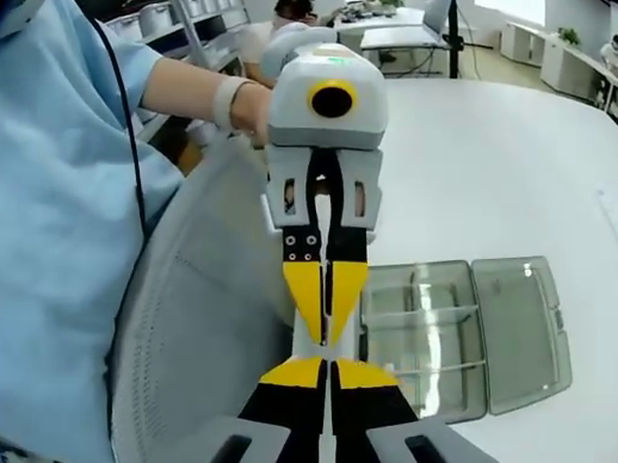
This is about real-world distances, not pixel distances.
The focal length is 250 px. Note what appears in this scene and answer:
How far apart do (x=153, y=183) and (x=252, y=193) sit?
132 millimetres

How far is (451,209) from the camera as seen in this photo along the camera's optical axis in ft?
1.03

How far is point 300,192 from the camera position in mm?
156

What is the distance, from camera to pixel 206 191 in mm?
274

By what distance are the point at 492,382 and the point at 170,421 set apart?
0.985ft

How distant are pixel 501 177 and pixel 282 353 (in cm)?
43.5

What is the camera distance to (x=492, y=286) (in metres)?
0.21

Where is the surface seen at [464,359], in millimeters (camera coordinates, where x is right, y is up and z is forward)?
(159, -132, 199)

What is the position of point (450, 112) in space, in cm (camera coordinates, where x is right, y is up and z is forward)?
(31.0, 27.4, 45.8)

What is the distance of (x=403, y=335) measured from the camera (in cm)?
23.8

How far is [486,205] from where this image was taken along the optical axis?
300 mm

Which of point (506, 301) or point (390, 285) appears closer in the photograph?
point (506, 301)

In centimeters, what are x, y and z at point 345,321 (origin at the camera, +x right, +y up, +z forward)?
(1.9, -4.9, 13.0)

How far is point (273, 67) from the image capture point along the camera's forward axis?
13.8cm

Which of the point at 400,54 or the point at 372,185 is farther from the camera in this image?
the point at 400,54

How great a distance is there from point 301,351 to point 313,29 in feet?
0.98

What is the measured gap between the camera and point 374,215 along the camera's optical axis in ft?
0.50

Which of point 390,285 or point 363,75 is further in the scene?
point 390,285

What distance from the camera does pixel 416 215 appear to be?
0.32 metres

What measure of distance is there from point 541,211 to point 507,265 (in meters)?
0.16

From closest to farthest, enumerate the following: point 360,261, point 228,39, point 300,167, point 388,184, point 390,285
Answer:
point 360,261 < point 300,167 < point 390,285 < point 388,184 < point 228,39

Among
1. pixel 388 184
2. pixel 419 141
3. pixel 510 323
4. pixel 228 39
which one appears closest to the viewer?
pixel 510 323

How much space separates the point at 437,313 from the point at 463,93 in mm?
609
